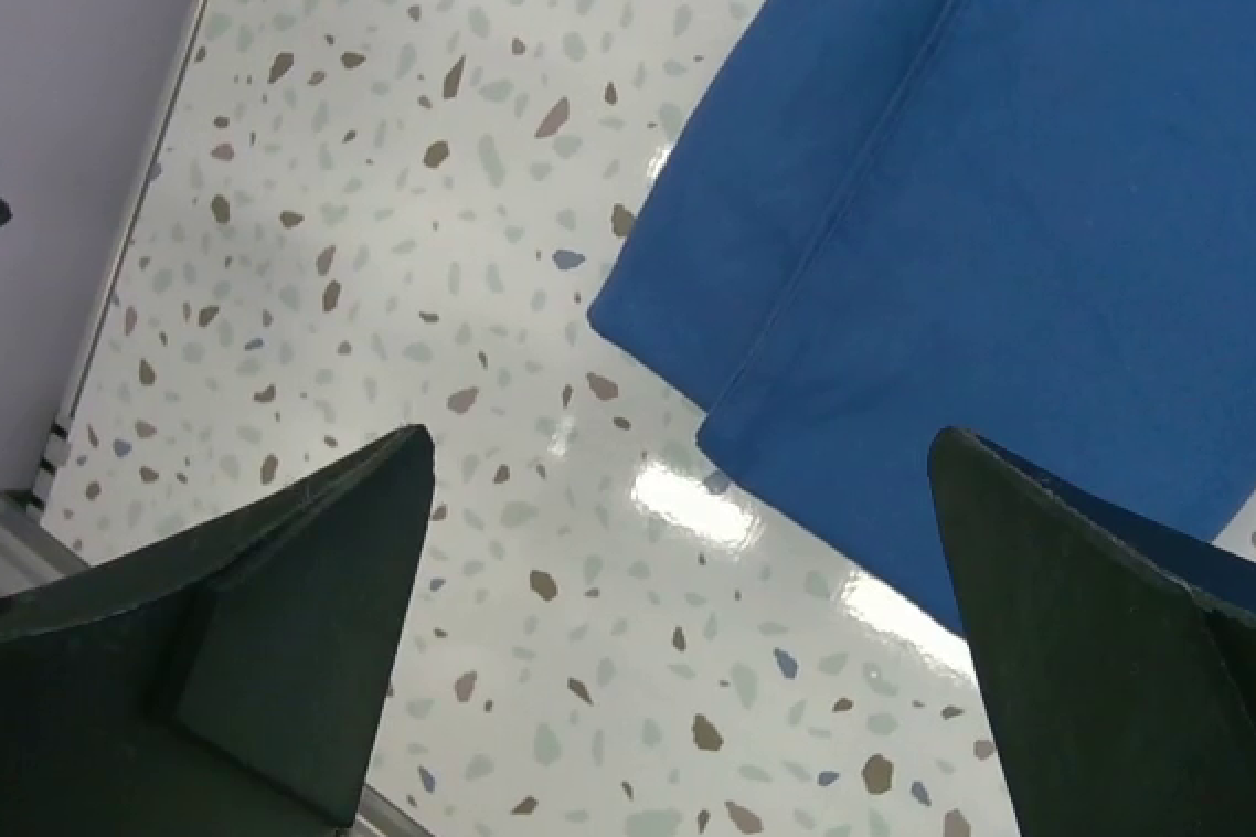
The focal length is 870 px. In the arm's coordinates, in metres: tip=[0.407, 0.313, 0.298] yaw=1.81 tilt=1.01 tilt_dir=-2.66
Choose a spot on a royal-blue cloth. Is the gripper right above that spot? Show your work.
Royal-blue cloth: at (1091, 244)
Where the gripper would land: (874, 430)
Offset right in the image ≈ 0.081 m
Offset up in the image ≈ 0.069 m
Image right, in the arm's axes = (cos(yaw), sin(yaw)) = (cos(1.81), sin(1.81)) = (-0.237, 0.972)
Image up, in the arm's axes = (-sin(yaw), cos(yaw)) = (-0.972, -0.237)
Move = offset right · image right + offset up · image up = 0.081 · (-0.237, 0.972) + 0.069 · (-0.972, -0.237) = (-0.086, 0.062) m
Target = tip + move = (0.407, 0.313) + (-0.086, 0.062) = (0.321, 0.375) m
Length of the move = √((-0.086)² + 0.062²) = 0.106 m
Lined up (within 0.02 m)? 0.106 ≥ 0.02, so no
